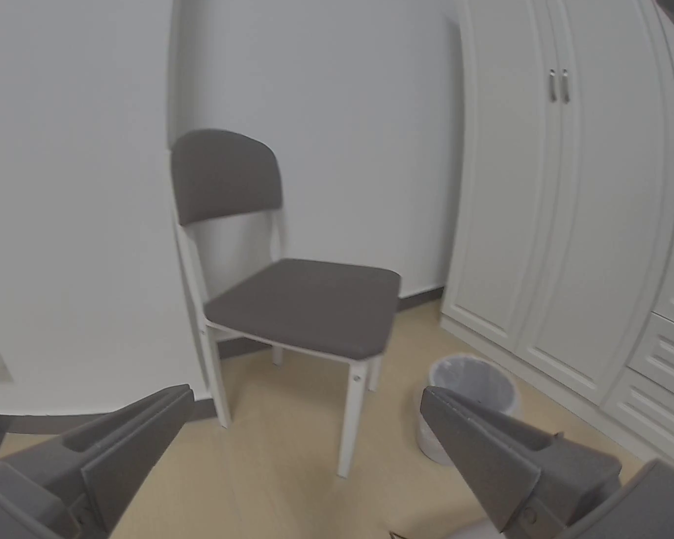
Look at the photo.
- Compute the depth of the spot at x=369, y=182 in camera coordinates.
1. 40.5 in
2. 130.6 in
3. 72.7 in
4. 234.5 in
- 1
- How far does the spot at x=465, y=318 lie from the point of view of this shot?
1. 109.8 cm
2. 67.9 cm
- 1
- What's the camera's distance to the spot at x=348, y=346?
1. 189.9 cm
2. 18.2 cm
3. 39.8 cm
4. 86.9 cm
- 3
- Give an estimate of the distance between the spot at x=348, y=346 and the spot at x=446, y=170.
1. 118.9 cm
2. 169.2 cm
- 1
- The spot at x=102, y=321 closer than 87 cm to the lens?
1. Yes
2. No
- 1
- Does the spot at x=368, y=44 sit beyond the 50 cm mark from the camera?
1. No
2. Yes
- 2
